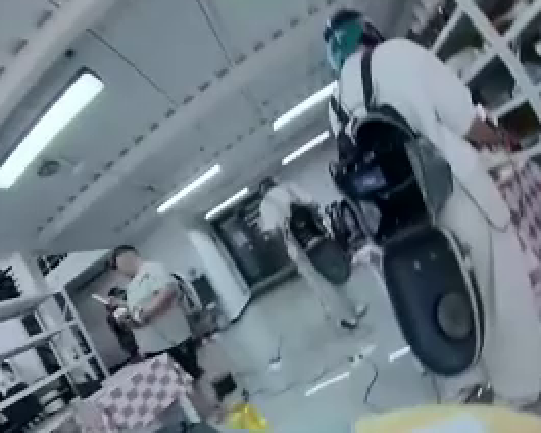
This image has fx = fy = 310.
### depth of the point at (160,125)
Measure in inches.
Close to 136.7 inches.

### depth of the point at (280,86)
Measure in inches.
Close to 173.5 inches.

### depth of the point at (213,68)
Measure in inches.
Close to 126.1 inches.

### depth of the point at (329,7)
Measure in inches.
Close to 133.0 inches.

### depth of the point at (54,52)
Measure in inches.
Close to 59.2 inches.

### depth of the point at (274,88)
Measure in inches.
Close to 171.5 inches.

